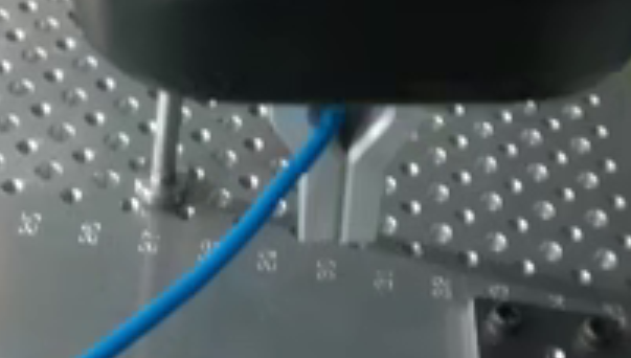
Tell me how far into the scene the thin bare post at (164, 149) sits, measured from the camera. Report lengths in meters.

The depth is 0.314 meters.

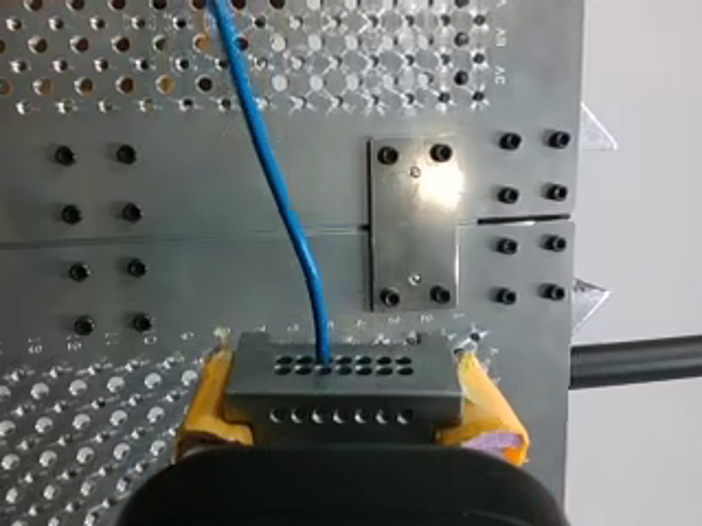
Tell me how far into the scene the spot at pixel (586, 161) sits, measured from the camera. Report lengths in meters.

The depth is 0.422 meters.

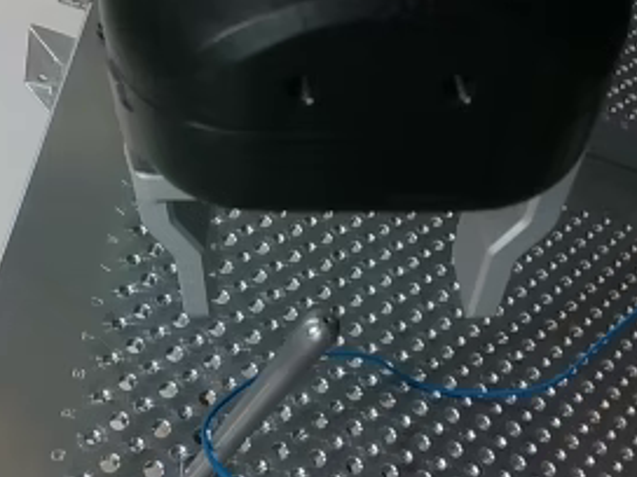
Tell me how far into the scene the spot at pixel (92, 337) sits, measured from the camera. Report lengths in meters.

The depth is 0.345 meters.

